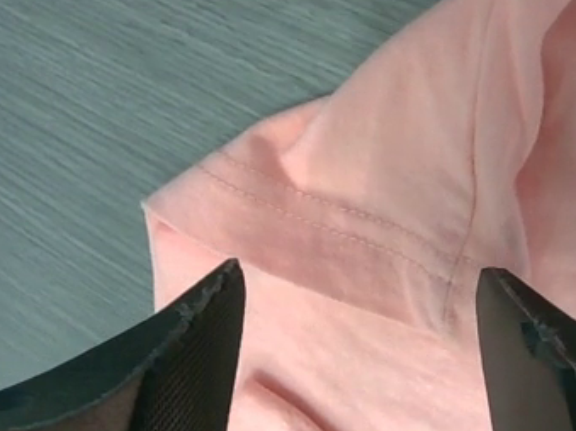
**Question:** depth from camera for the spot at pixel (481, 195)
I need it in meters. Return JSON.
**Answer:** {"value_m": 0.153}

**Question:** depth from camera for the spot at pixel (549, 89)
I need it in meters. Return JSON.
**Answer:** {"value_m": 0.144}

**Question:** depth from camera for the spot at pixel (72, 241)
I need it in meters. Return JSON.
**Answer:** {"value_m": 0.250}

**Question:** depth from camera for the spot at pixel (99, 111)
I need it in meters. Return JSON.
**Answer:** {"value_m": 0.221}

**Question:** depth from camera for the spot at pixel (327, 223)
I need it in meters. Return JSON.
**Answer:** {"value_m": 0.181}

